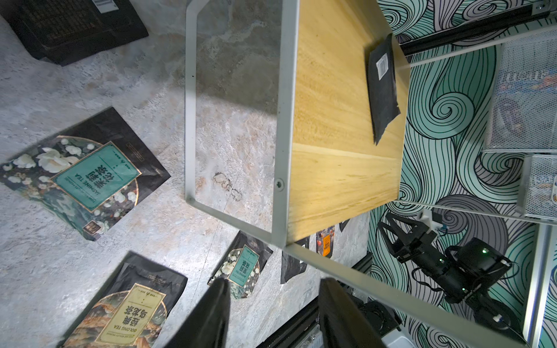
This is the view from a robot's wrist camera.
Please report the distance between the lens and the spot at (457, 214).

63.1 centimetres

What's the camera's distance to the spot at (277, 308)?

37.8 centimetres

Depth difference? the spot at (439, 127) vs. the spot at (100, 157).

48.4 centimetres

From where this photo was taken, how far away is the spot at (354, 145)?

17.6 centimetres

